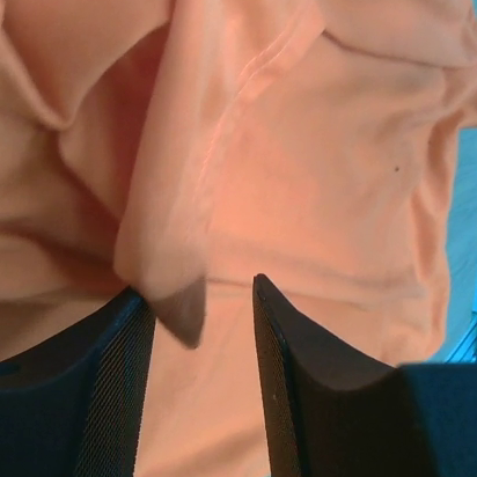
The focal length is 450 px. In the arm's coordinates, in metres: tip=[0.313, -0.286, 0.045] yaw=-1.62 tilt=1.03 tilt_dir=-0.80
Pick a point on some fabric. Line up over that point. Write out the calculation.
Fabric: at (175, 122)
Spot straight below the gripper: (203, 279)
Gap right in the picture ≈ -0.021 m
Gap up in the picture ≈ 0.050 m
Picture right, in the arm's axes = (cos(yaw), sin(yaw)) = (cos(-1.62), sin(-1.62)) = (-0.049, -0.999)
Picture up, in the arm's axes = (-sin(yaw), cos(yaw)) = (0.999, -0.049)
Move = gap right · picture right + gap up · picture up = -0.021 · (-0.049, -0.999) + 0.050 · (0.999, -0.049) = (0.051, 0.019) m
Target = tip + move = (0.313, -0.286) + (0.051, 0.019) = (0.364, -0.267) m
Distance to move = √(0.051² + 0.019²) = 0.054 m
Already lined up (within 0.02 m)? 0.054 ≥ 0.02, so no
